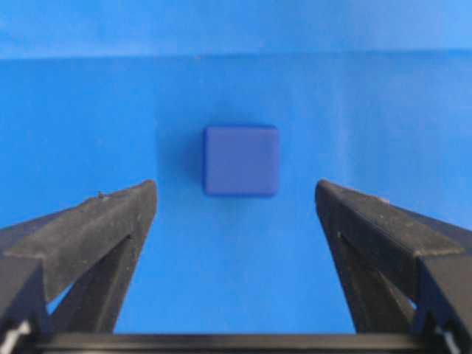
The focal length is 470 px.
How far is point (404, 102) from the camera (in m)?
0.288
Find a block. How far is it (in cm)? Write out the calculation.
Pixel: (240, 154)
Endpoints: (204, 161), (278, 161)
Apparent size = 278 - 204 = 74 px
Physical size ≈ 3.9 cm
Depth = focal length · physical size / apparent size = 470 · 3.9 / 74 = 24.8 cm
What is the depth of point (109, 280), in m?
0.133
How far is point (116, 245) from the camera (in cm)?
13.9
